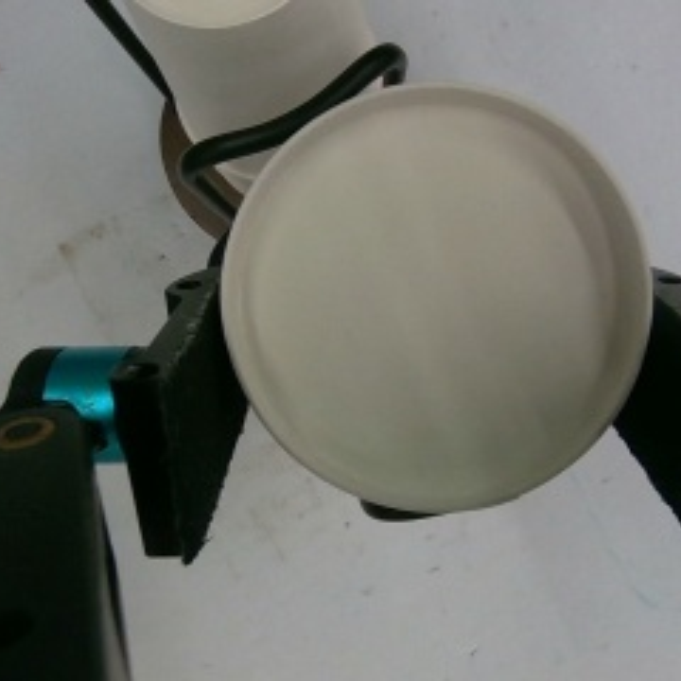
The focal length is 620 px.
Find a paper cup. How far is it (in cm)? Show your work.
Location: (438, 270)
Edge pixels: (340, 106), (531, 487)
Apparent size = √((531 - 340)² + (487 - 106)²) = 426 px
True size ≈ 6.3 cm
Distance from the camera = focal length · true size / apparent size = 620 · 6.3 / 426 = 9.2 cm
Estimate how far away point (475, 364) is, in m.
0.091
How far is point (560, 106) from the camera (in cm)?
28.2
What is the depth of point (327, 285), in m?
0.093
